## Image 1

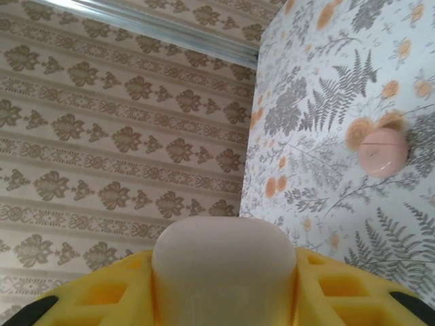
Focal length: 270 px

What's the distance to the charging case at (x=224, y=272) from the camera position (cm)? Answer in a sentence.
It's about 7.2 cm away.
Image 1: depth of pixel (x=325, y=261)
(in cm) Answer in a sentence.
The depth is 8.0 cm.
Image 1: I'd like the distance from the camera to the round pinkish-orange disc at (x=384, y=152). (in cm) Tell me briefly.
25.0 cm or so.
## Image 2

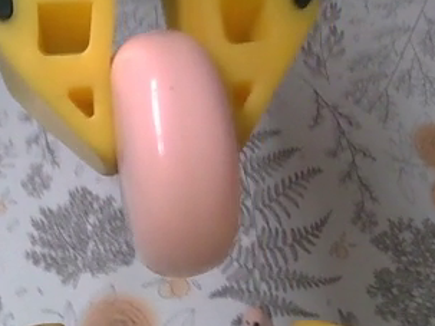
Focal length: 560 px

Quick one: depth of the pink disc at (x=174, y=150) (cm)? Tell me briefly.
Approximately 9.5 cm.
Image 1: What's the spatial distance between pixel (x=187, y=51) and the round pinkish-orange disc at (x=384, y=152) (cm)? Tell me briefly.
approx 64.3 cm
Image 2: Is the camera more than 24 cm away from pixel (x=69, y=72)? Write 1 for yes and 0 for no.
0
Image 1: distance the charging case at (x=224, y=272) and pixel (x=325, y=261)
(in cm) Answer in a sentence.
The distance is about 3.2 cm.
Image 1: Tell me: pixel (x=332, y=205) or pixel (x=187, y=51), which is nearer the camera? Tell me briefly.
Looks like pixel (x=332, y=205).
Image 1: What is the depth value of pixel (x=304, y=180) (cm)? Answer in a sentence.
It's roughly 40.1 cm from the lens.
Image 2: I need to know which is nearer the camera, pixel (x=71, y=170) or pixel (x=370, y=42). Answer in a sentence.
Pretty sure it's pixel (x=71, y=170).
